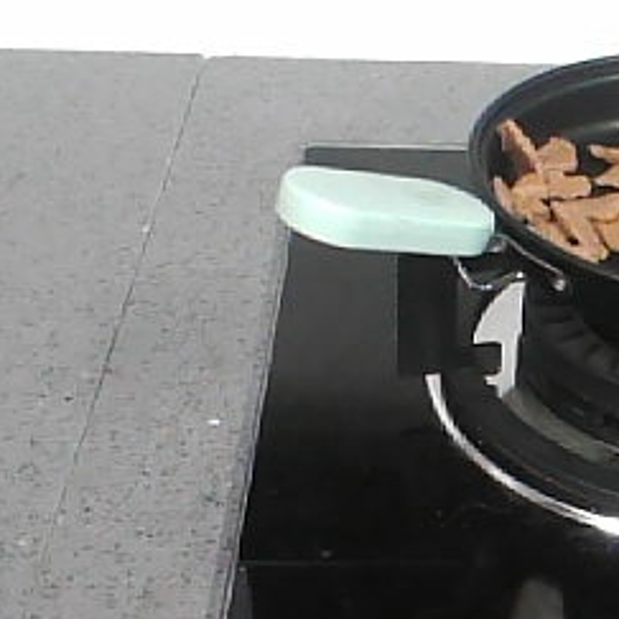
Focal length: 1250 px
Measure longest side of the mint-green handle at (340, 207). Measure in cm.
6.1 centimetres

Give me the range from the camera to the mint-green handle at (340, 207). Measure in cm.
31.5 centimetres

